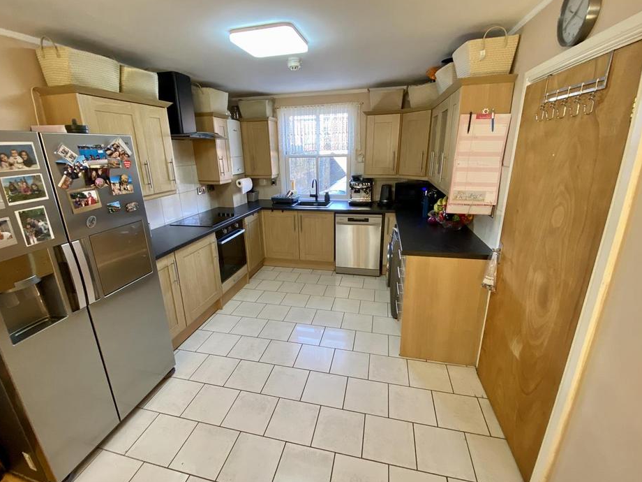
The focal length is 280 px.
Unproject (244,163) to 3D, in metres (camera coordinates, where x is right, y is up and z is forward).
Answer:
(-1.08, 1.10, 3.95)

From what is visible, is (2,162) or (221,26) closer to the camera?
(2,162)

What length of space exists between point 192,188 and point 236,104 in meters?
1.54

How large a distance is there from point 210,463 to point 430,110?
11.8ft

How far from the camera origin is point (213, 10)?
1505mm

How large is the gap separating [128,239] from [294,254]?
247 centimetres

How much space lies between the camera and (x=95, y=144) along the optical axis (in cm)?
147

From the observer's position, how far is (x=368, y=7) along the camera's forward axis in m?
1.56

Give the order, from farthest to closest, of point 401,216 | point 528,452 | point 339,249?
point 339,249 > point 401,216 > point 528,452

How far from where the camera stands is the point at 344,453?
1.59 m

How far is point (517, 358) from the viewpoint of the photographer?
1559mm

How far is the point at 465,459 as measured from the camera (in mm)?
1560

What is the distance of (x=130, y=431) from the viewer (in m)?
1.71

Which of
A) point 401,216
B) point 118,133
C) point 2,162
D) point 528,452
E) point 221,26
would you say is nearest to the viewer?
point 2,162

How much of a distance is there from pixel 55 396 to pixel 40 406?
63 millimetres

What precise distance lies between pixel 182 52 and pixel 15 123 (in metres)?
1.18

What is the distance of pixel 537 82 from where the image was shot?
1.45 meters

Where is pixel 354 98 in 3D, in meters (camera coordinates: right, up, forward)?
(0.44, 1.92, 3.79)

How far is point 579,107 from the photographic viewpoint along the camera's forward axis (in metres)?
1.15

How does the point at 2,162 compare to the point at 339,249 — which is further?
the point at 339,249

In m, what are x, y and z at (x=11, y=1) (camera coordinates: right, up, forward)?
(-1.51, 1.17, 1.33)

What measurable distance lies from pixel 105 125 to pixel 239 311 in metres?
2.00

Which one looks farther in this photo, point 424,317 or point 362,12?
point 424,317
